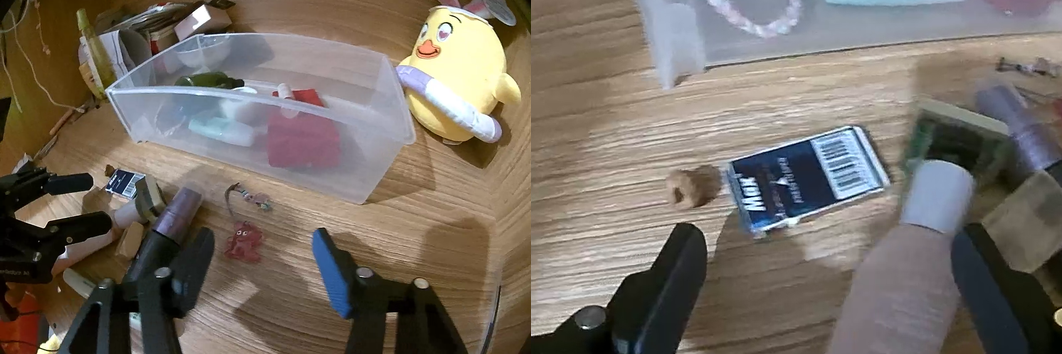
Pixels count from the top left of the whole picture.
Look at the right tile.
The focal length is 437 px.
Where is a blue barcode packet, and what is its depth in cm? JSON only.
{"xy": [809, 178], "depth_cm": 14.3}
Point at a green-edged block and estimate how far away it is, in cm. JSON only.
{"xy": [958, 143], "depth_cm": 14.4}
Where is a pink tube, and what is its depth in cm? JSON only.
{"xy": [901, 321], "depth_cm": 11.2}
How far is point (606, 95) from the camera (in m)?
0.163
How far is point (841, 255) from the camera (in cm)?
13.6
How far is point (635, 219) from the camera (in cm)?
13.5
